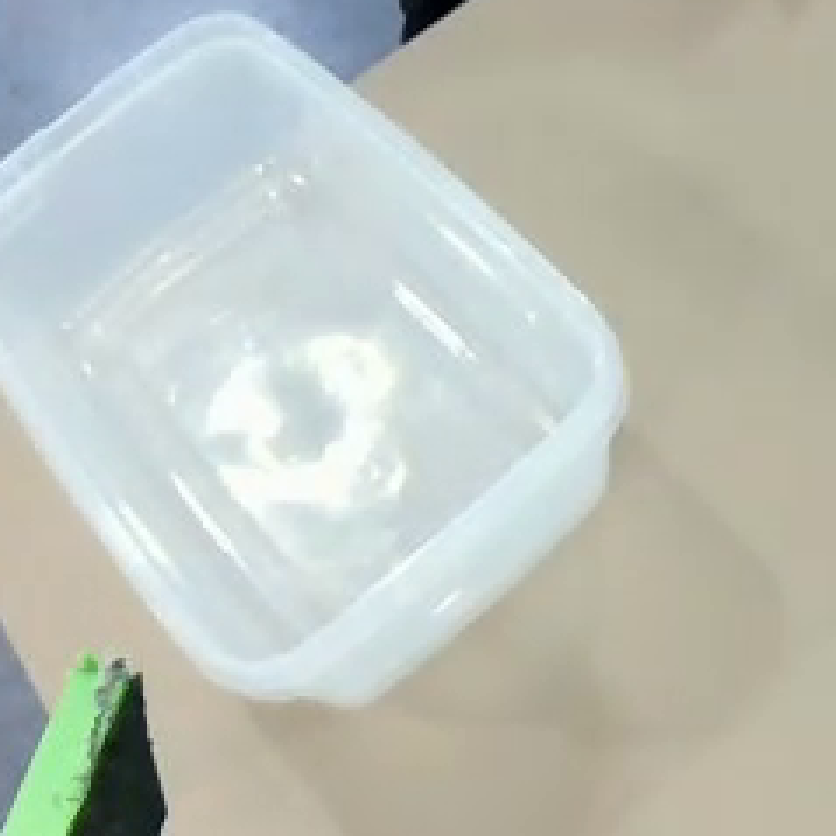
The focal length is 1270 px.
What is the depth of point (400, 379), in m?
0.635
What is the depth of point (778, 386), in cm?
59.7
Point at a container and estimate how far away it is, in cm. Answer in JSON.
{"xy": [320, 400], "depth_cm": 63.9}
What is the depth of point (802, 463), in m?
0.576
